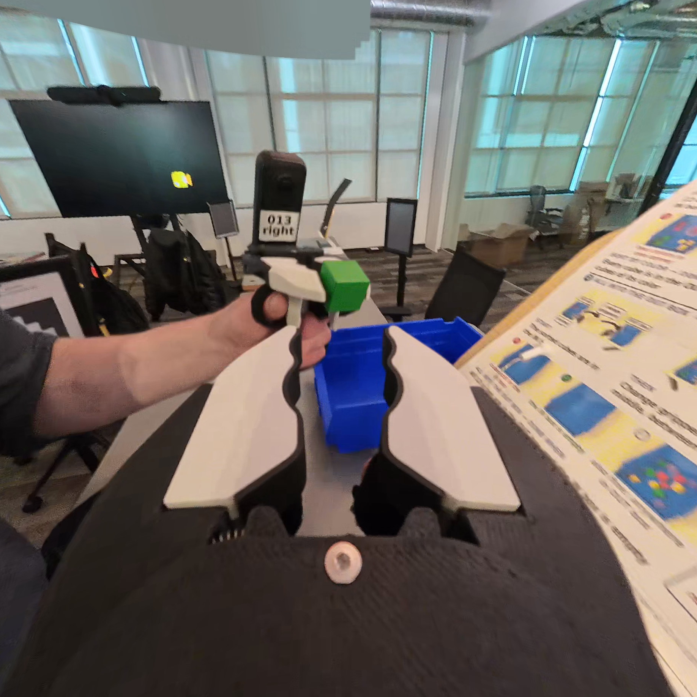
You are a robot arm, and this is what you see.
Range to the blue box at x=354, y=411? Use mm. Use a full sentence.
The camera is separated from the blue box at x=354, y=411 by 392 mm.

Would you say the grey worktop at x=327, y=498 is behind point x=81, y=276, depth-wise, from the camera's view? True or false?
false

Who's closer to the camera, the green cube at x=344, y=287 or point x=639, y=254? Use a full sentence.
Out of the green cube at x=344, y=287 and point x=639, y=254, closest to the camera is the green cube at x=344, y=287.

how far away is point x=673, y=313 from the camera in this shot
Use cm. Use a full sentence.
In this image, the depth of point x=673, y=313 is roughly 20.7 cm.

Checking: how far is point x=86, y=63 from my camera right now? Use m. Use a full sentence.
Point x=86, y=63 has a depth from the camera of 3.364 m.

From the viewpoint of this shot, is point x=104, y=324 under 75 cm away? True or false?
false

